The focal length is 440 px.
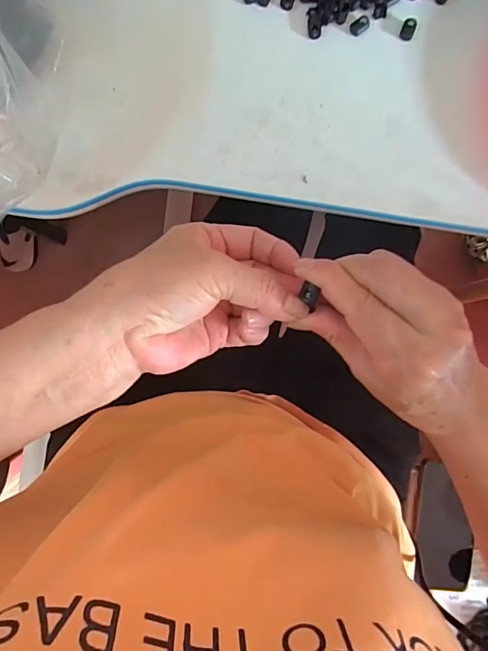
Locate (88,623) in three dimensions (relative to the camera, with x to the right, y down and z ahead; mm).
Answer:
(-58, 110, 164)

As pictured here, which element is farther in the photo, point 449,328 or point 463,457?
point 463,457

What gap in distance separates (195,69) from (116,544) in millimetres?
355

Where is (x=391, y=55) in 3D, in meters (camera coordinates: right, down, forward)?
(0.126, -0.230, 0.378)

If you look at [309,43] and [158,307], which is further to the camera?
[309,43]

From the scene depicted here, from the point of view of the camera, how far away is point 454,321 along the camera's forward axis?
218mm

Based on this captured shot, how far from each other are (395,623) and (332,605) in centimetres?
3.0

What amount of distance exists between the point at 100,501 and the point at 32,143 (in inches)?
9.08

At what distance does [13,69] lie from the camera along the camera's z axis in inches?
10.82

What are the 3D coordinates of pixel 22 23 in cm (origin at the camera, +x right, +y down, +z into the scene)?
(-17.4, -23.8, 34.9)

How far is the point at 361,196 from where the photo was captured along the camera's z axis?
37.8cm

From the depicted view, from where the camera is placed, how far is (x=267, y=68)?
37.3 centimetres

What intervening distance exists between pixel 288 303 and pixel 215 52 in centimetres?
25.7

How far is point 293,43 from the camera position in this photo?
374mm

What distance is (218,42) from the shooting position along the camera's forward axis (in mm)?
369

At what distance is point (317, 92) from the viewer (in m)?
0.38

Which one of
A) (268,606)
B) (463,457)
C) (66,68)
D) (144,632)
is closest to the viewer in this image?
(144,632)

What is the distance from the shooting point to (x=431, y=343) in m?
0.21

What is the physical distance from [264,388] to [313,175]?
22.7 cm

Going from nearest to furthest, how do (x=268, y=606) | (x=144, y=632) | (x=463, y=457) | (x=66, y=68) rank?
1. (x=144, y=632)
2. (x=268, y=606)
3. (x=463, y=457)
4. (x=66, y=68)

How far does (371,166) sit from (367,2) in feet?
0.45

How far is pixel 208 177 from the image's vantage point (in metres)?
0.38

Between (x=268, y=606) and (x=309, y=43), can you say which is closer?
(x=268, y=606)
